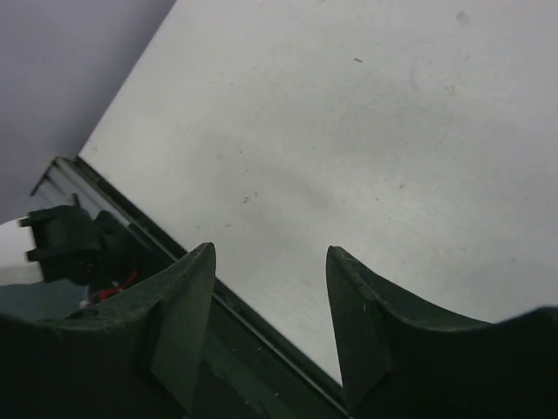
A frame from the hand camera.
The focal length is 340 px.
The camera is separated from the spot at (265, 336) by 41.6 cm.
The range from the camera to the spot at (292, 106) is 47.8 cm.
From the viewpoint of this photo, the spot at (448, 85) is 40.0 cm away.
Between the spot at (421, 182) and the spot at (112, 39), the one lying at greater depth is the spot at (112, 39).
Of the two, the spot at (85, 352) and the spot at (357, 353), the farther is the spot at (357, 353).
